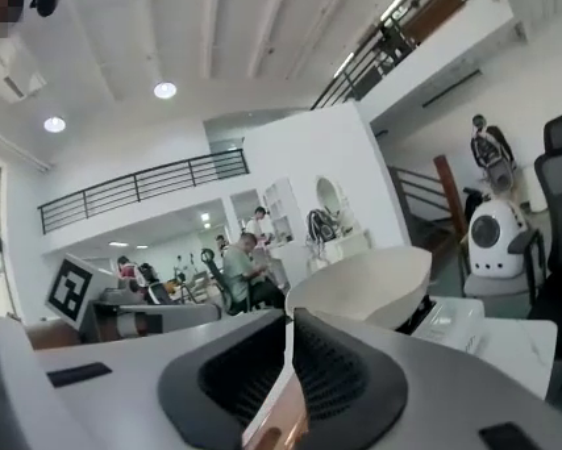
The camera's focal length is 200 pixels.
Which lies at a shorter distance from the camera: pixel (x=283, y=103) or pixel (x=255, y=40)?
[1] pixel (x=255, y=40)
[2] pixel (x=283, y=103)
-> 1
Tell me: pixel (x=421, y=313) or pixel (x=263, y=159), which is nearer the camera?
[1] pixel (x=421, y=313)
[2] pixel (x=263, y=159)
-> 1
Pixel (x=188, y=311) or pixel (x=267, y=54), farther from camera?
[1] pixel (x=188, y=311)
[2] pixel (x=267, y=54)
-> 2
Looking at this photo, what's the depth of pixel (x=449, y=174)?
[1] 734 centimeters
[2] 116 centimeters
[3] 214 centimeters
[4] 396 centimeters
-> 3
Any idea how far pixel (x=421, y=313) is from pixel (x=263, y=159)?
[1] 425 centimeters
[2] 214 centimeters
[3] 301 centimeters
-> 1
Measure pixel (x=255, y=40) to pixel (x=188, y=311), straight line.
[1] 672 centimeters
[2] 389 centimeters
-> 1
How far off is pixel (x=267, y=54) from pixel (x=449, y=174)?
[1] 276 centimeters
[2] 594 centimeters
-> 2
